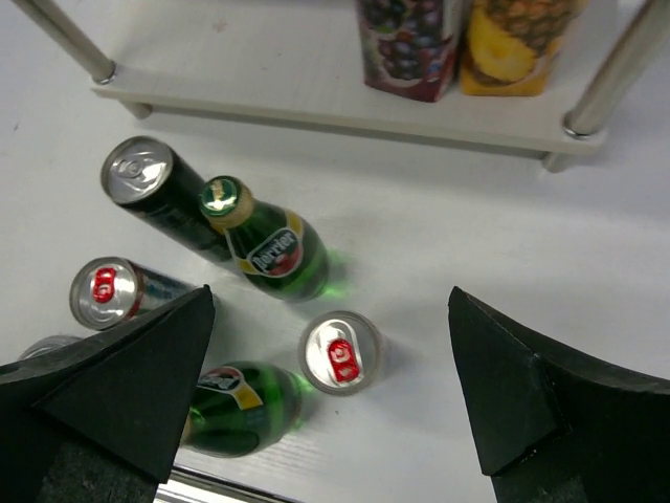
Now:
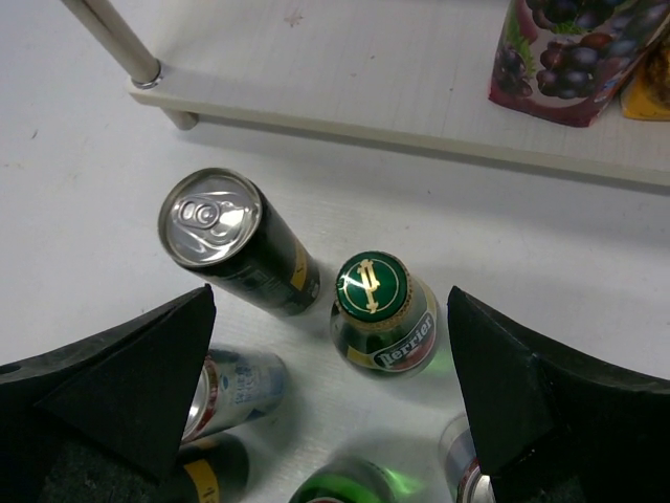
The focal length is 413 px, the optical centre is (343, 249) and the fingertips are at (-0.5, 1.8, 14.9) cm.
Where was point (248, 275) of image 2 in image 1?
[168, 212]
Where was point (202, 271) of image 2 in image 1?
[130, 207]
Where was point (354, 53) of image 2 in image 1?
[265, 52]
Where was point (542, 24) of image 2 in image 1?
[369, 26]
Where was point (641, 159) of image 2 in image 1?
[472, 124]
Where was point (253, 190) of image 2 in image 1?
[168, 150]
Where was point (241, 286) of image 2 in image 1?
[165, 223]
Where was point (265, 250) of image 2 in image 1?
[179, 194]
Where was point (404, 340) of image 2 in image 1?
[265, 244]
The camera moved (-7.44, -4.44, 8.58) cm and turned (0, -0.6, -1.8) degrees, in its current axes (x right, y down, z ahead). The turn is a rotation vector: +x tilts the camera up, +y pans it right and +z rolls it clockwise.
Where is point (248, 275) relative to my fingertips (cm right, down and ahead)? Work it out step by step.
Match in image 1: (168, 212)
Lens distortion: small
With the camera's turn undone = (168, 212) rotated by (0, 0.6, 1.8) degrees = (174, 207)
Shift in x = 174 - 248 = -74 px
Pixels from centre = 174 - 343 = -169 px
Depth = (focal length * move right - pixels from centre * move ahead) / shift = (413 * (-7.44) - (-169) * 8.58) / (-74) = (-3072.72 - (-1450.02)) / (-74) = -1622.7 / (-74) = 21.9 cm
Right of the camera = (x - centre x) * depth / focal length = (248 - 343) * 21.9 / 413 = -5.0 cm
Down from the camera = (y - centre y) * depth / focal length = (275 - 249) * 21.9 / 413 = 1.4 cm
Offset = (right, down, depth) - fingertips = (-5.0, 1.4, 21.9) - (-0.5, 1.8, 14.9) = (-4.5, -0.4, 7.0) cm
Is that point where the fingertips would close? no
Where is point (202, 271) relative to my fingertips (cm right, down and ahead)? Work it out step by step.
Match in image 1: (130, 207)
Lens distortion: small
With the camera's turn undone = (130, 207) rotated by (0, 0.6, 1.8) degrees = (137, 201)
Shift in y = 201 - 271 = -70 px
Pixels from centre = 201 - 249 = -48 px
Depth = (focal length * move down - pixels from centre * move ahead) / shift = (413 * (-4.44) - (-48) * 8.58) / (-70) = (-1833.72 - (-411.84)) / (-70) = -1421.88 / (-70) = 20.3 cm
Right of the camera = (x - centre x) * depth / focal length = (202 - 343) * 20.3 / 413 = -6.9 cm
Down from the camera = (y - centre y) * depth / focal length = (271 - 249) * 20.3 / 413 = 1.1 cm
Offset = (right, down, depth) - fingertips = (-6.9, 1.1, 20.3) - (-0.5, 1.8, 14.9) = (-6.4, -0.7, 5.4) cm
Is that point where the fingertips would close? no
